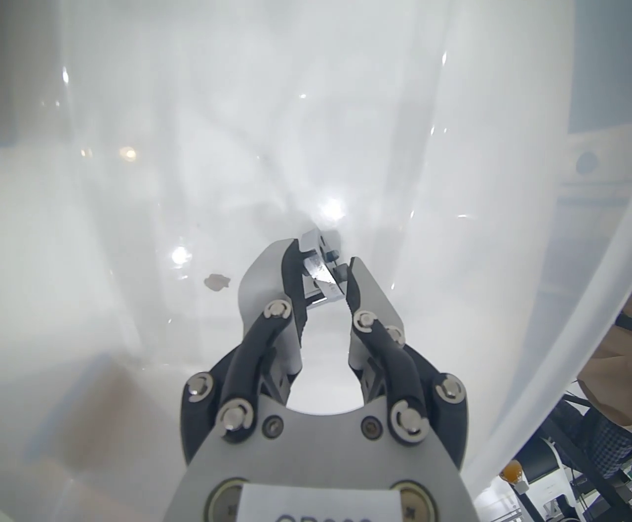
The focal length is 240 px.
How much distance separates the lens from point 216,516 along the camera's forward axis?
4.6 centimetres

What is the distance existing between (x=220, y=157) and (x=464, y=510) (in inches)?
6.20

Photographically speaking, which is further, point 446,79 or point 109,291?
point 109,291

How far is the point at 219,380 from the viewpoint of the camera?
0.076 metres

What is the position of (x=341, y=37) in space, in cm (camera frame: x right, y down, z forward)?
(1.4, -10.5, 10.5)

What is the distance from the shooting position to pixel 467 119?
127 millimetres

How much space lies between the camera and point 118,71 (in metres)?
0.102

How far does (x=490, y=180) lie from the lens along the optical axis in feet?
0.473

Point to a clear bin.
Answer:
(494, 246)

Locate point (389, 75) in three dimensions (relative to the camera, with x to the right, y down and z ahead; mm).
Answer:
(39, -94, 114)

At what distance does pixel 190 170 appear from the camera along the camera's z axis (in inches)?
4.96

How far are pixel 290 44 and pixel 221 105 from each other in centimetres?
4.3

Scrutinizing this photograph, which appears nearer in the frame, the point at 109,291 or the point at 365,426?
the point at 365,426

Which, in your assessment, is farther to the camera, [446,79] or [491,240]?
[491,240]

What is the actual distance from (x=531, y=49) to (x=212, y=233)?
211mm

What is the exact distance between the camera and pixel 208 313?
16.5 cm

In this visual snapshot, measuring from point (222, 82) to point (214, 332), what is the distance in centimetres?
15.3

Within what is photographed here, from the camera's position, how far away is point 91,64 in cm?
9.7

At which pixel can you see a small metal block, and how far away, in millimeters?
(317, 244), 131 millimeters
